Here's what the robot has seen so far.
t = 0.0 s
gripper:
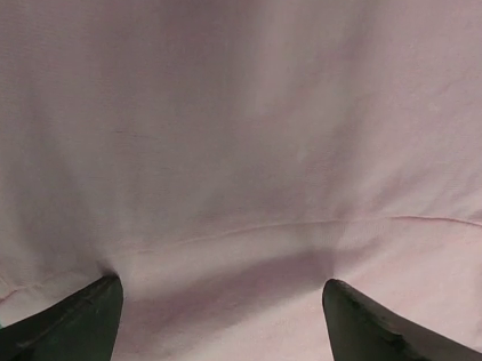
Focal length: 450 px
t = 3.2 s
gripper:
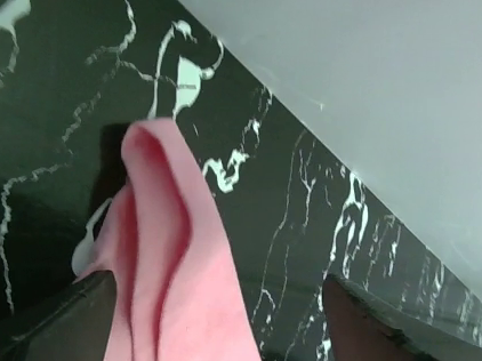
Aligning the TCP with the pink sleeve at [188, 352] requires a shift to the left.
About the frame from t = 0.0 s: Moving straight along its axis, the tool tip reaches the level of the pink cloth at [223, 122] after 1.2cm.
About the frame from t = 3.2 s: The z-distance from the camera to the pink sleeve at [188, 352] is 17.2cm.
